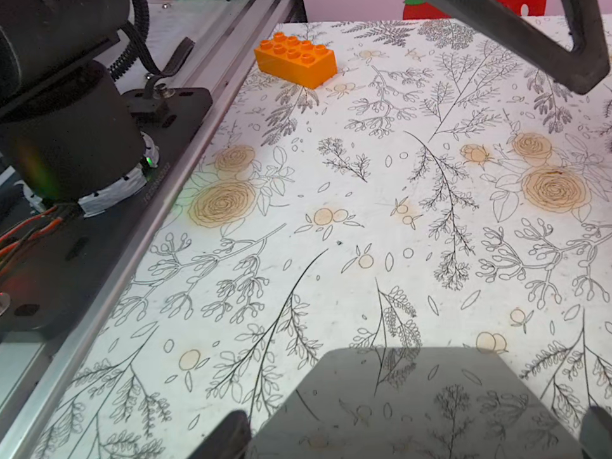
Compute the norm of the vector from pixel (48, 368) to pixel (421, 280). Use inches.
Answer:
6.7 in.
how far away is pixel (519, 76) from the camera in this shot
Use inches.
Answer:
12.2 in.
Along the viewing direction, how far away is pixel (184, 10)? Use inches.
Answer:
19.5 in.
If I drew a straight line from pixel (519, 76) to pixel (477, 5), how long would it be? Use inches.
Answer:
8.5 in.
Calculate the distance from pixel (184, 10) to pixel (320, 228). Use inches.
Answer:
14.1 in.
